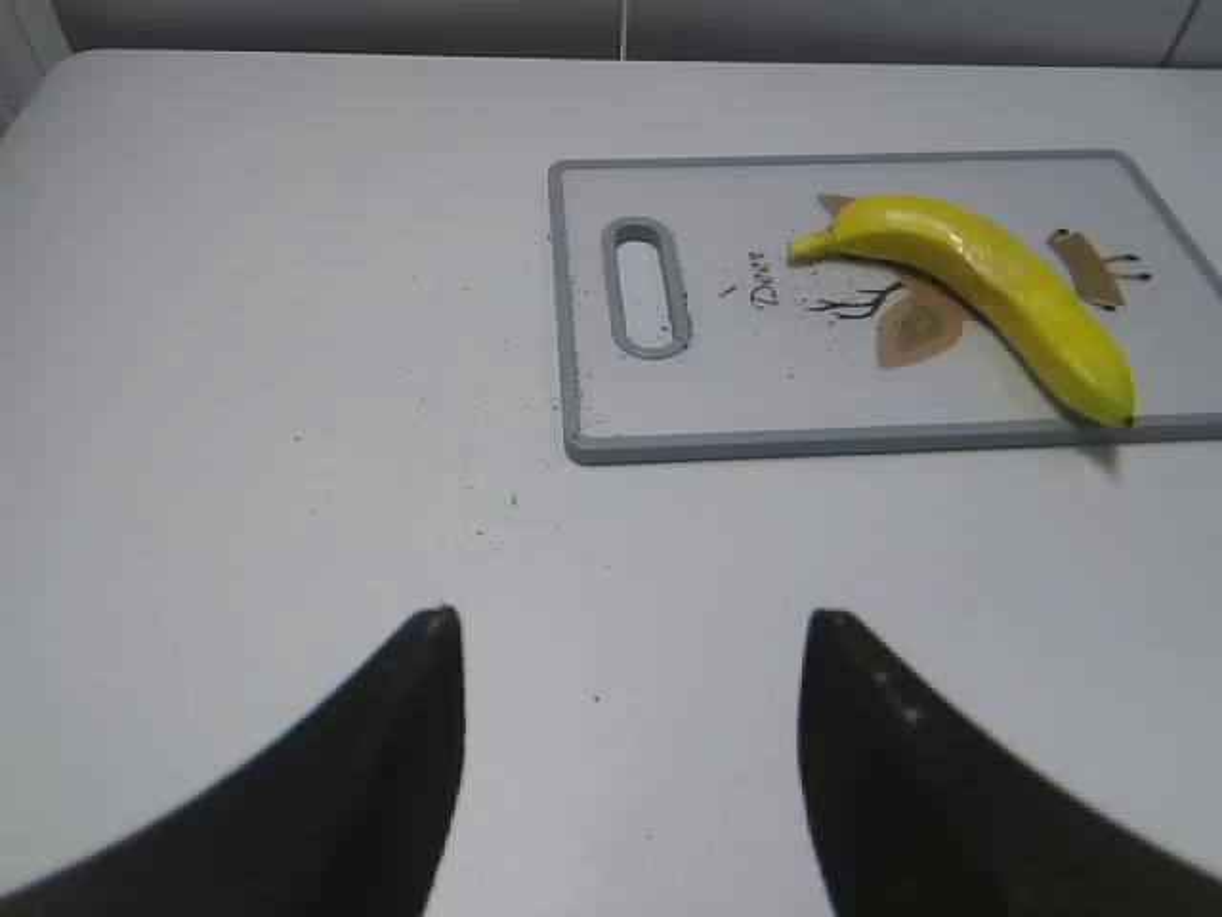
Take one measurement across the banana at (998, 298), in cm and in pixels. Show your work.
Actual span ~ 16.5 cm
Opposite edges: (837, 214), (1128, 367)
Span in the image = sqrt((1128 - 837)**2 + (367 - 214)**2) = 329 px
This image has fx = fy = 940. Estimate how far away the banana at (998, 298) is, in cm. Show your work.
Depth = focal length * actual span / span in the image = 940 * 16.5 / 329 = 47.1 cm
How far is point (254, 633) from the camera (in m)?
0.363
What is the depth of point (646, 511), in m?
0.410
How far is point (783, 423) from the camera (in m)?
0.439
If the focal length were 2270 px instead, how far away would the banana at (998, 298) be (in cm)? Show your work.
Depth = focal length * actual span / span in the image = 2270 * 16.5 / 329 = 113.8 cm
